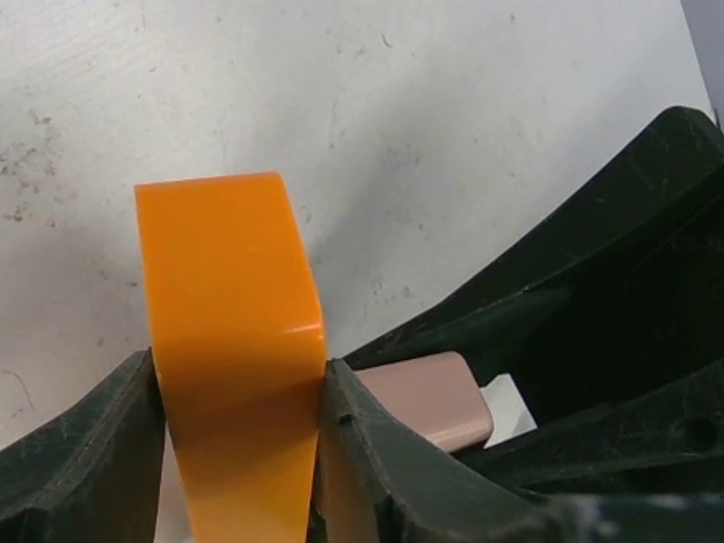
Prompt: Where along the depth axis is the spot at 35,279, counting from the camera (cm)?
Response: 22.2 cm.

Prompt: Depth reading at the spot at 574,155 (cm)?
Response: 46.8 cm.

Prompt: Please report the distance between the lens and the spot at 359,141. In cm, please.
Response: 33.2 cm.

